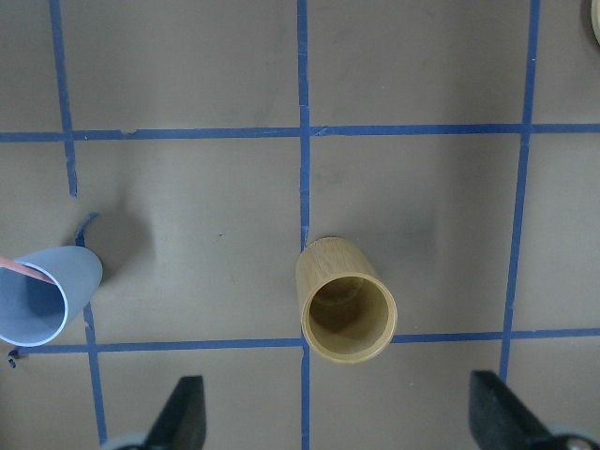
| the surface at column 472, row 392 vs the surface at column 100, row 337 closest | the surface at column 472, row 392 |
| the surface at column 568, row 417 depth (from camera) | 54 cm |
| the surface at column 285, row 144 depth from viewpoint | 46 cm |
